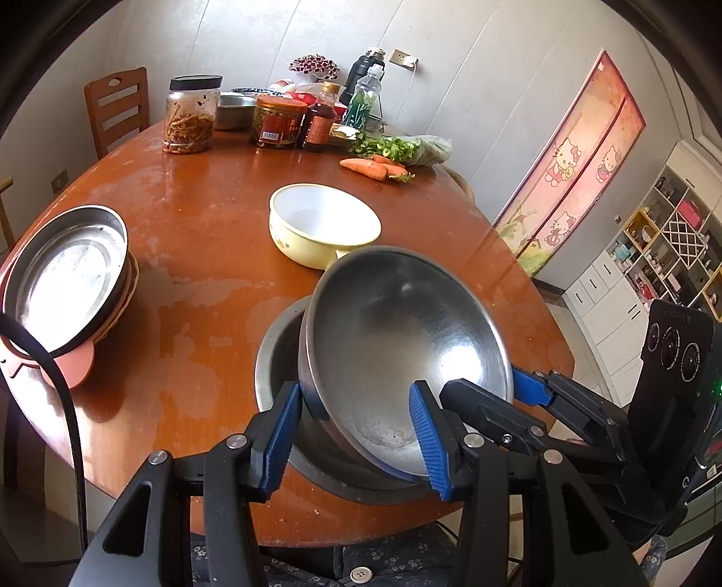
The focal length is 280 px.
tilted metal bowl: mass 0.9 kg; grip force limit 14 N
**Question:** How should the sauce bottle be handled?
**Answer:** Grip it firmly around the body and keep it upright so it doesn't tip or spill.

**Question:** Is it the surface at (462, 477) or the surface at (316, 207) that's farther from the camera?
**Answer:** The surface at (316, 207) is the more distant one.

**Question:** Quick one: depth of the shiny steel bowl at (402, 343) (millimetres)?
**Answer:** Around 165 millimetres.

**Question:** Please tell me the depth of the surface at (317, 491) as seen from the camera. Report lengths in millimetres.
**Answer:** I'd estimate 148 millimetres.

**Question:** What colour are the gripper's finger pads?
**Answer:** Blue

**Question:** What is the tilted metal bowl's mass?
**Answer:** The tilted metal bowl's mass is 0.9 kg.

**Question:** Find the depth of the upright pale-yellow bowl at (323, 224). Report lengths in millimetres.
**Answer:** Around 301 millimetres.

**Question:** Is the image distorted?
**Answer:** Yes, the wide-angle lens bends straight lines and darkens the corners.

